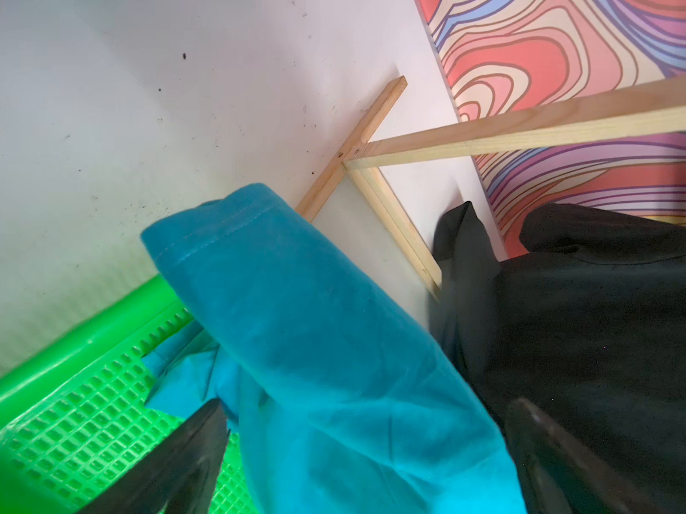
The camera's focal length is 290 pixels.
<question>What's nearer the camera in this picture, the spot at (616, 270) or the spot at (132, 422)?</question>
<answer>the spot at (132, 422)</answer>
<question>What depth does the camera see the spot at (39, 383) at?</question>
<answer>approx. 133 millimetres</answer>
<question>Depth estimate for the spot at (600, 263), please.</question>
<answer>approx. 314 millimetres</answer>
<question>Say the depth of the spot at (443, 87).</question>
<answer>approx. 443 millimetres</answer>
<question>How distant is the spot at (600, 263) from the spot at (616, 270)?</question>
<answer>approx. 15 millimetres</answer>
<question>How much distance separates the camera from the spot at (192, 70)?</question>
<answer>approx. 235 millimetres</answer>
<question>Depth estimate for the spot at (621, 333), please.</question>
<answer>approx. 300 millimetres</answer>
